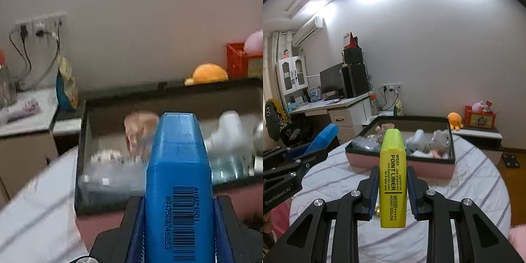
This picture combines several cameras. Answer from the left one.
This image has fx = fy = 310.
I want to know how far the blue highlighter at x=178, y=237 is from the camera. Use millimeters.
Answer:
Somewhere near 108 millimeters.
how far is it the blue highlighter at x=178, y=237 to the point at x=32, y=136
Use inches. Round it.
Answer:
Roughly 45 inches.
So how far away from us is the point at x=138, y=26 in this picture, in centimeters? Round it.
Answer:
Maybe 138 centimeters.
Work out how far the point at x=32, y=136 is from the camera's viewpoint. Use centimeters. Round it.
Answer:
That's 117 centimeters.
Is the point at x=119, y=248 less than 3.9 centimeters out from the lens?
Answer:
no
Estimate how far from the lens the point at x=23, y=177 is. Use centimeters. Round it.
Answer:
Roughly 127 centimeters from the viewpoint.
